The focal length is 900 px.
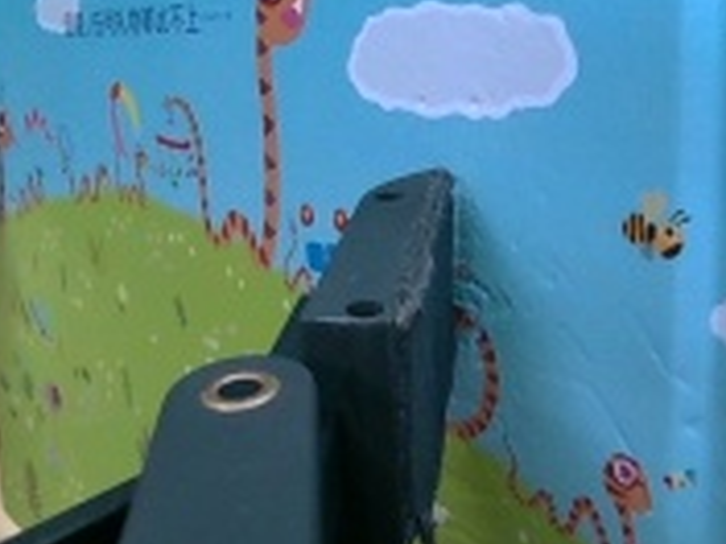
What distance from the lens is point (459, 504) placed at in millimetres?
112

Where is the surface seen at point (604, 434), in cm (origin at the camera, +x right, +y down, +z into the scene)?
(2.4, 1.6, 8.7)

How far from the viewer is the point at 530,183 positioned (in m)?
0.09

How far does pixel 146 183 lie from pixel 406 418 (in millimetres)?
131

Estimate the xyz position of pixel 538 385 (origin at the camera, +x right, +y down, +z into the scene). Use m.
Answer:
(0.019, 0.012, 0.094)

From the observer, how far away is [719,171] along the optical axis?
73 millimetres

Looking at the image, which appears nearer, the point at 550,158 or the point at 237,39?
the point at 550,158

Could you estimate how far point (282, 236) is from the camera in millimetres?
152

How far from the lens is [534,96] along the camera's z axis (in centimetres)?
8.9

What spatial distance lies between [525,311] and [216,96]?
91 mm

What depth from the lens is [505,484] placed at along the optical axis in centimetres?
10.1

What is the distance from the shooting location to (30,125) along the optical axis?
24.0 cm

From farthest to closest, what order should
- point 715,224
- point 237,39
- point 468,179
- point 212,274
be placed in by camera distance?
point 212,274, point 237,39, point 468,179, point 715,224

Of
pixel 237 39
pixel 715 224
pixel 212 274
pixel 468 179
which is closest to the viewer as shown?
pixel 715 224

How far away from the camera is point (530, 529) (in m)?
0.10

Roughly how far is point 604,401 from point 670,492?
0.42 inches

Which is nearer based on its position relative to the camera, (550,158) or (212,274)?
(550,158)

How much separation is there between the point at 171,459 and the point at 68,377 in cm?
18.9

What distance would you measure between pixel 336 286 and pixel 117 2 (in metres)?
0.14

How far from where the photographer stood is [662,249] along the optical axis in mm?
79

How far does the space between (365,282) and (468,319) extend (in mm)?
26

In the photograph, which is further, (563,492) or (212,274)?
(212,274)

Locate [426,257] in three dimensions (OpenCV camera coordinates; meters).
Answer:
(0.006, -0.001, 0.085)
